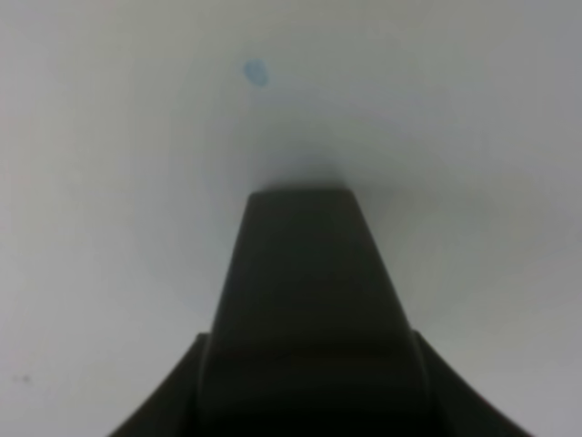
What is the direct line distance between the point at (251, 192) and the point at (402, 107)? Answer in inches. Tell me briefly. About 2.2 inches apart.
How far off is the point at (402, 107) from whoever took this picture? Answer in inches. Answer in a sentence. It's about 7.2 inches away.
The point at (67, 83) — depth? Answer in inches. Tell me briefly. Maybe 6.6 inches.
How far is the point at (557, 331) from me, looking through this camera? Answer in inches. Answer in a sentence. The camera is 8.6 inches from the point at (557, 331).
